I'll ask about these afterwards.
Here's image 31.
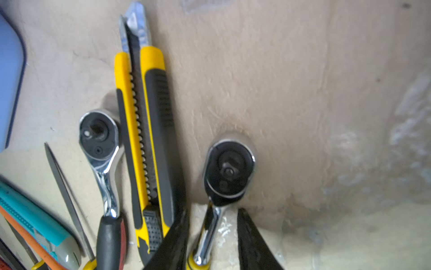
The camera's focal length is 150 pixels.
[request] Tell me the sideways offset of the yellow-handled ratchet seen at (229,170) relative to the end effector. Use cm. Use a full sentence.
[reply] I need to move sideways to line up with the yellow-handled ratchet seen at (229,170), and the move is 0.9 centimetres right.
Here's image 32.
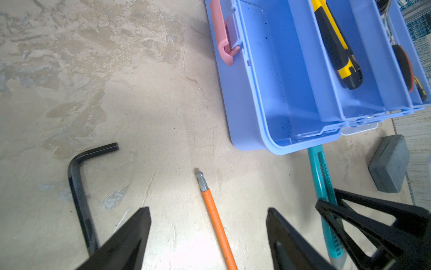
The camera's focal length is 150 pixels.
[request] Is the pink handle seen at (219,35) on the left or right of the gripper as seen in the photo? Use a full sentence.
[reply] Measured against the claw, the pink handle seen at (219,35) lies right.
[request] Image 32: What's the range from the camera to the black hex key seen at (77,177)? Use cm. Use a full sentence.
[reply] The distance between the lens and the black hex key seen at (77,177) is 14.2 centimetres.
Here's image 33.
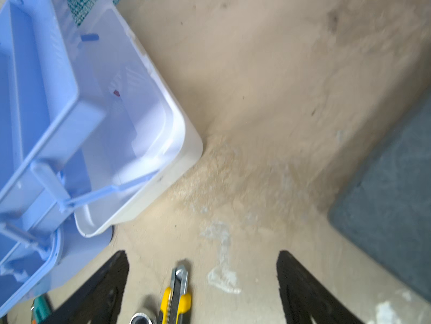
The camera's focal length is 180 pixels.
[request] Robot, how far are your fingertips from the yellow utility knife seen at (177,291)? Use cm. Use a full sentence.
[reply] Right now, the yellow utility knife seen at (177,291) is 11.4 centimetres from the gripper tips.
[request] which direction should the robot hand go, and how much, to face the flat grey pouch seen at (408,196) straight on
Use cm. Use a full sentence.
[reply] In the plane at right angles to the fingers, the tool must move to align with the flat grey pouch seen at (408,196) by 11.5 centimetres right and 2.5 centimetres up.
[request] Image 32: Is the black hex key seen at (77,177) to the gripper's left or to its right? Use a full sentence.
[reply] Relative to the gripper, the black hex key seen at (77,177) is on the left.
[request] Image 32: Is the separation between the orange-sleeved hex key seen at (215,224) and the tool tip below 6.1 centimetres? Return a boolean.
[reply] false
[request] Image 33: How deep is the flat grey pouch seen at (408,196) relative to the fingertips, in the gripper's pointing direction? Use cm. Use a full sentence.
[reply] The flat grey pouch seen at (408,196) lies ahead of the gripper tips, along the gripper axis, by 1.8 centimetres.
